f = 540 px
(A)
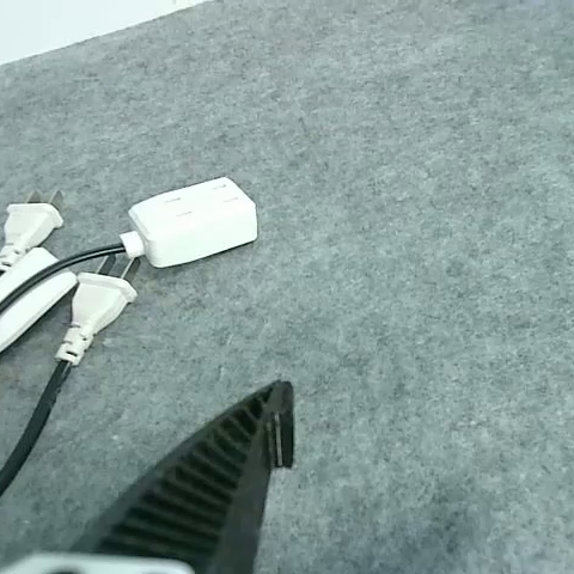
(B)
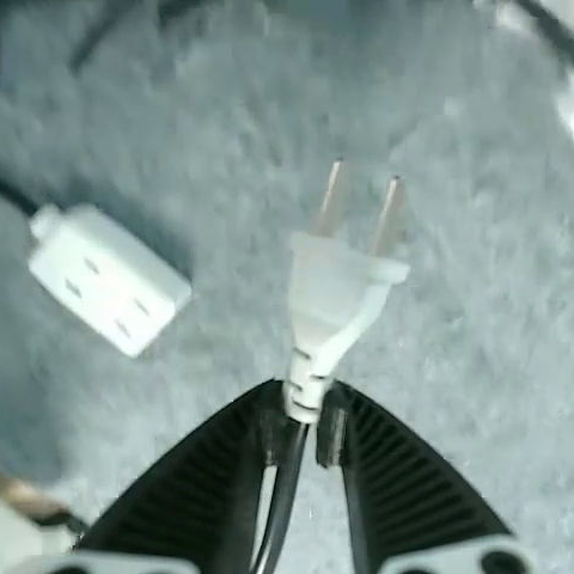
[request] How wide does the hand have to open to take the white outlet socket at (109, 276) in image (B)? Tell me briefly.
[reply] Edge to edge, the white outlet socket at (109, 276) in image (B) spans 38 mm.
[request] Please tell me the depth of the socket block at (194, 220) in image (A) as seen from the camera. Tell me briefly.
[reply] The range from the camera to the socket block at (194, 220) in image (A) is 223 mm.
